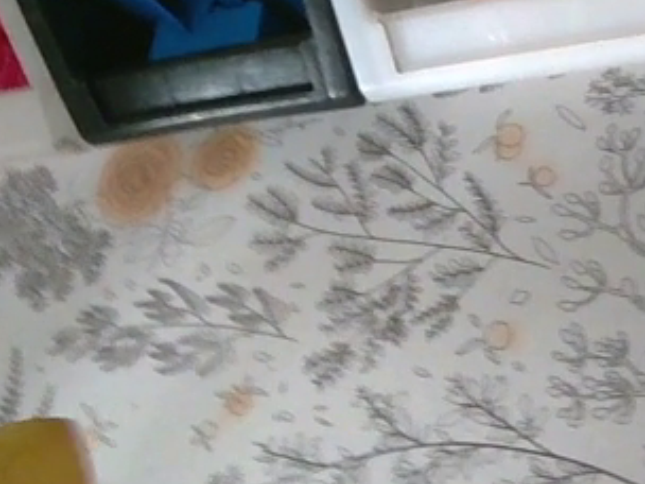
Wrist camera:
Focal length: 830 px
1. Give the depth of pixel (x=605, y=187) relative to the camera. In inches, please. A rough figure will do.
Estimated at 10 inches.
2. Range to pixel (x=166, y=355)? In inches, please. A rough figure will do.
Around 13 inches.
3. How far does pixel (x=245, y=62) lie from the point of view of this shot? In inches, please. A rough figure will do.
12 inches from the camera.
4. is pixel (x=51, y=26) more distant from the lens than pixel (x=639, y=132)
yes
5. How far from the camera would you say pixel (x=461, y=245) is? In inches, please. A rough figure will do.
Approximately 11 inches.
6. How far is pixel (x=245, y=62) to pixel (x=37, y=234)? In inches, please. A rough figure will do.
5 inches
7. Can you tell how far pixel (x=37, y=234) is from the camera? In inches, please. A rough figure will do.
That's 15 inches.
